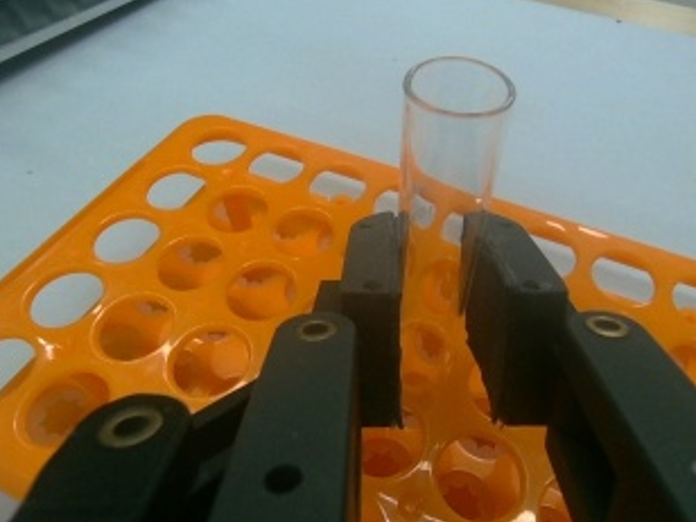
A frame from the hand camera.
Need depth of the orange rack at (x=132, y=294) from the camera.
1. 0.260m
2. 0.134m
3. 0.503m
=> 2
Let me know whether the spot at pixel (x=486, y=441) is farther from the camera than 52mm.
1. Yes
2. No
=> 1
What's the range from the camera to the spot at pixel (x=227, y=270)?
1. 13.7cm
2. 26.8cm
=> 1
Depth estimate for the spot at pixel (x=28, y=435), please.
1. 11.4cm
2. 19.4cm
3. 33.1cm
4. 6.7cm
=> 1
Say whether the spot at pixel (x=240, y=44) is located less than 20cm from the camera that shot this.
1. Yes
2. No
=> 2
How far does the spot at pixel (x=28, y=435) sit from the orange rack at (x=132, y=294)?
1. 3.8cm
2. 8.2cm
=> 1
